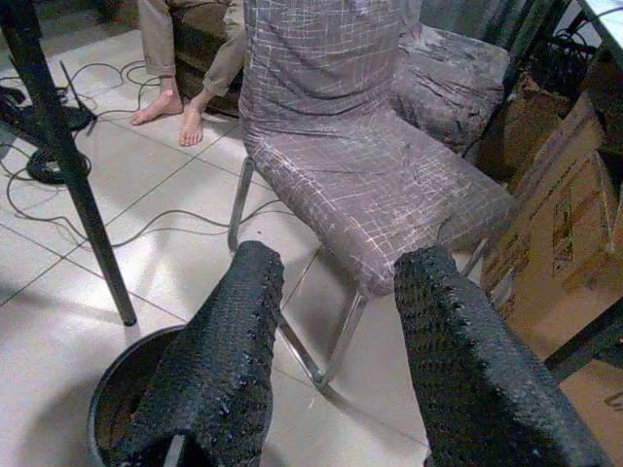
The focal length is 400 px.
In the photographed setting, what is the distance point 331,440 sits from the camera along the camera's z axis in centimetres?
81.0

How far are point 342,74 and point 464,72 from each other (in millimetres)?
574

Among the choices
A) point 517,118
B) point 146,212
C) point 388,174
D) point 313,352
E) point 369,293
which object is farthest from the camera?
point 517,118

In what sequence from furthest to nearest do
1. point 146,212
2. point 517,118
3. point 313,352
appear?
point 517,118, point 146,212, point 313,352

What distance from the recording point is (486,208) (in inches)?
29.00

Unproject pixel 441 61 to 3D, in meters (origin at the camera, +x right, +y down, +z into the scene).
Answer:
(0.422, -0.540, 1.279)

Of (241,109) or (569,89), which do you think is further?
(569,89)

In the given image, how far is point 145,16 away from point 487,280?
54.77 inches

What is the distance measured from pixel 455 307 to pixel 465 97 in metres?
1.134

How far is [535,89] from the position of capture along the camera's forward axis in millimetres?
1342

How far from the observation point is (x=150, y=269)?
1.035 m

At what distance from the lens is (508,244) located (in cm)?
104.7

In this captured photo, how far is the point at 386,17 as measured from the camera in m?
0.850

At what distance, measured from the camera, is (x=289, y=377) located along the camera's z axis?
35.20 inches

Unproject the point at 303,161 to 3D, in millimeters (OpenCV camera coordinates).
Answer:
(-15, -126, 751)

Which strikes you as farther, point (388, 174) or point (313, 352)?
point (313, 352)

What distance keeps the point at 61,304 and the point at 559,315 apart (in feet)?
3.386

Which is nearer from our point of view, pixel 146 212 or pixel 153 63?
pixel 146 212

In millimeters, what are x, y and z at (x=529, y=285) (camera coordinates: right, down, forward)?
(429, 113, 776)

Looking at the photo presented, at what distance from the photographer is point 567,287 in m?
0.628

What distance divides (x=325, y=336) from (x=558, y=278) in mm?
526

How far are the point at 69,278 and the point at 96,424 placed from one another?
0.542 m

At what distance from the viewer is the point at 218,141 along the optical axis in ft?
4.859
